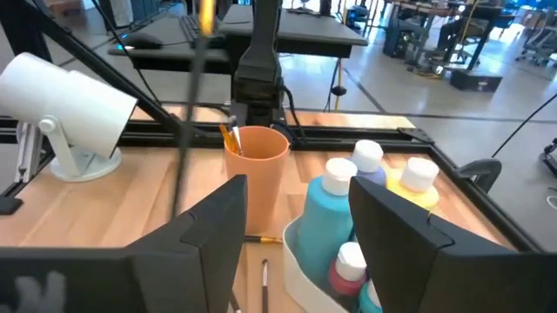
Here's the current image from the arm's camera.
Q1. How far is it from the fingertips to the orange cup? Tell me briefly.
A1. Close to 21.1 centimeters.

